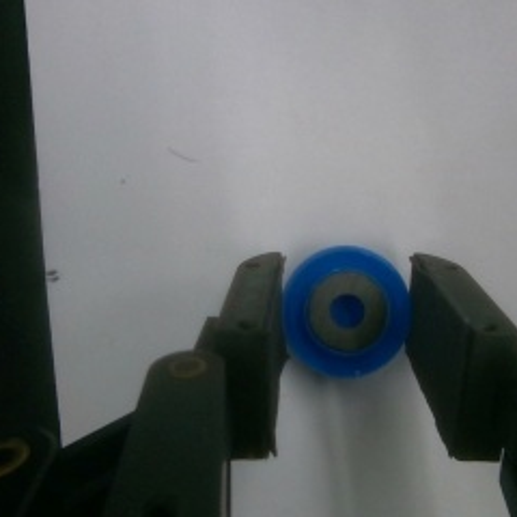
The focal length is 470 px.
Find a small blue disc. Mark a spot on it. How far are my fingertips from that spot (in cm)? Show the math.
Where the fingertips would meet: at (339, 286), depth ≈ 11.2 cm
Small blue disc: at (345, 317), depth ≈ 9.1 cm
Forward = object depth - fingertip depth = 9.1 - 11.2 = -2.1 cm
Right of the fingertips ≈ 0.0 cm
Down from the fingertips ≈ 0.5 cm
Straight-line distance = √(forward² + right² + down²) = √((-2.1)² + 0.0² + 0.5²) = 2.2 cm
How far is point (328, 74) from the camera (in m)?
0.124
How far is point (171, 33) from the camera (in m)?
0.125
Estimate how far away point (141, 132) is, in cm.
12.2
